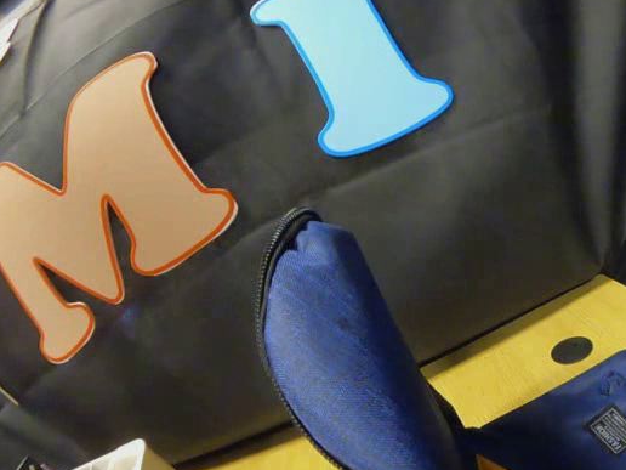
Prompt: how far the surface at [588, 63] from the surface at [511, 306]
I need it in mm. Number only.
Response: 406

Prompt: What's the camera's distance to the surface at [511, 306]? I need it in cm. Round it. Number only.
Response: 47

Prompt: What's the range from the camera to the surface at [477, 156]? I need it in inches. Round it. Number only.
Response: 16

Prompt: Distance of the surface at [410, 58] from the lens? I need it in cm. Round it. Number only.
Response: 37

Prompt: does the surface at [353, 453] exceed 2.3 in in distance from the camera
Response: yes

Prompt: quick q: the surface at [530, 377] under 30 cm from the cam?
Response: no

